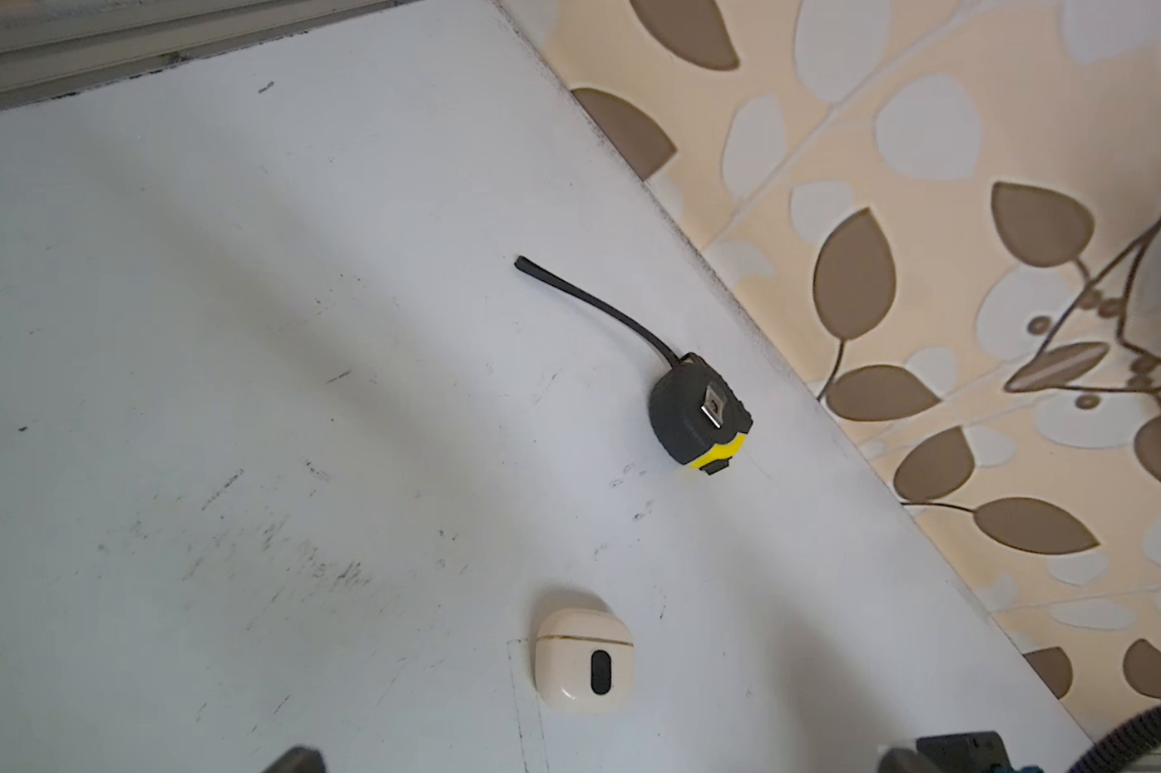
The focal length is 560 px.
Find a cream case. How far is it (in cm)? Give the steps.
Pixel: (585, 661)
Edge pixels: (531, 659), (635, 659)
Apparent size = 635 - 531 = 104 px
Actual size ≈ 5.2 cm
Depth = focal length · actual size / apparent size = 560 · 5.2 / 104 = 28.0 cm
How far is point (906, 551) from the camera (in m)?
0.565
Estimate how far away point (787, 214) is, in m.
0.498
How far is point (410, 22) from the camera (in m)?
0.379
